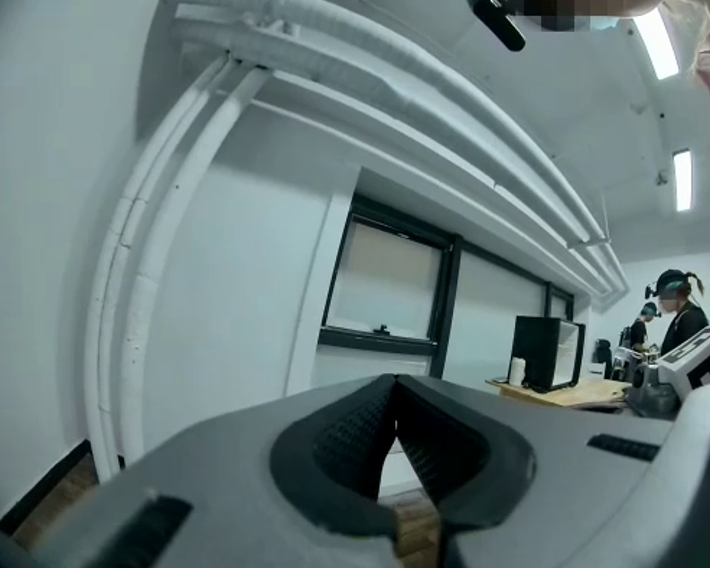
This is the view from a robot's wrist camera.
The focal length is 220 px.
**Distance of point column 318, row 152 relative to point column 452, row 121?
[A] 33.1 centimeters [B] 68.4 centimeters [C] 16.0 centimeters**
B

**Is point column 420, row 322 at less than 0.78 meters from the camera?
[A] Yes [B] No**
B

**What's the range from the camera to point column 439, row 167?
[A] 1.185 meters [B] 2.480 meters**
A

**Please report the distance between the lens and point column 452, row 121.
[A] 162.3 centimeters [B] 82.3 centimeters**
B

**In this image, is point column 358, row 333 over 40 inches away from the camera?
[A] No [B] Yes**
B

